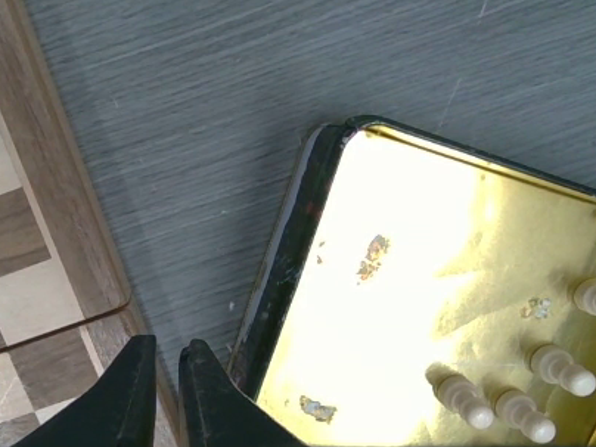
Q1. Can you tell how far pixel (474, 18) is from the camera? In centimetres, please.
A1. 27.9 centimetres.

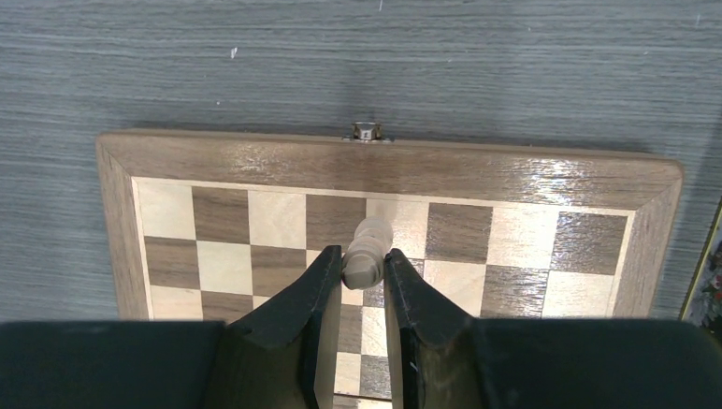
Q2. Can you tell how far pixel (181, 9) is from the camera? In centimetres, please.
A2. 21.2 centimetres.

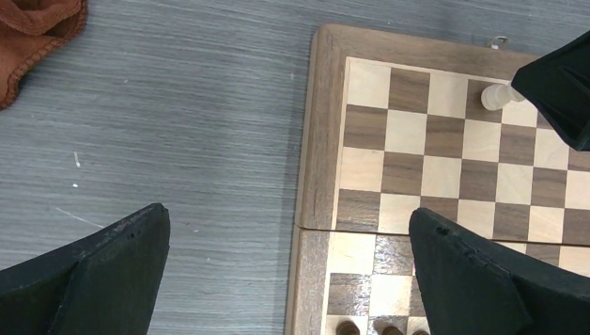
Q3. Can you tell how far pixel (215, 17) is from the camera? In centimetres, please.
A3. 29.2 centimetres.

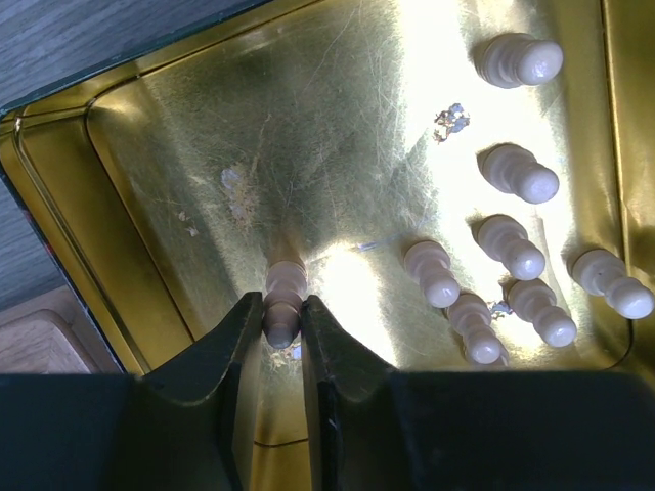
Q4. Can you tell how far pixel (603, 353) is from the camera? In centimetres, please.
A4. 18.9 centimetres.

